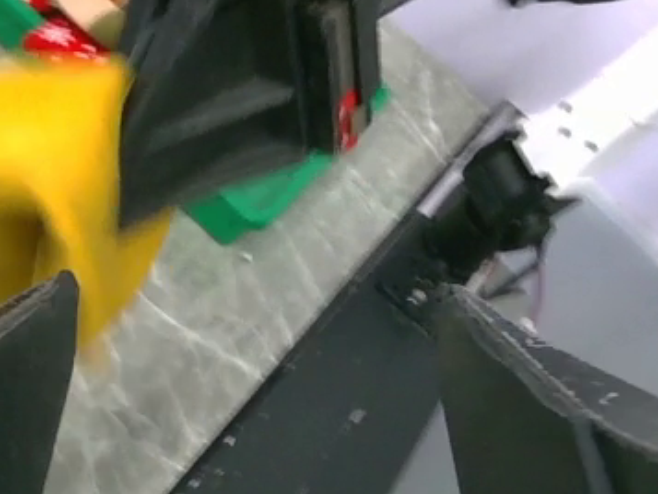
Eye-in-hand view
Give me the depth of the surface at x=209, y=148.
Approx. 0.217 m.

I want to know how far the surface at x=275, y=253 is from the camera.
Approx. 0.594 m.

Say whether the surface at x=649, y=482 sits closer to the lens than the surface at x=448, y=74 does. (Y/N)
Y.

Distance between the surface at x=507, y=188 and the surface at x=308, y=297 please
Approx. 0.180 m.

